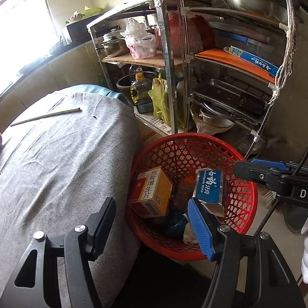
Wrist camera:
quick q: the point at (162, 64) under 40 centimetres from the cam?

No

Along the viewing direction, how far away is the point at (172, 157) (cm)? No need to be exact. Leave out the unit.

33

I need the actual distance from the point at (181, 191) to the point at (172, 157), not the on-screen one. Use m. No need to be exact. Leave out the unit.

0.09

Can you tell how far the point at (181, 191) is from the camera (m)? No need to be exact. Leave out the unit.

0.27

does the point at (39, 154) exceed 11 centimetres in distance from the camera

Yes

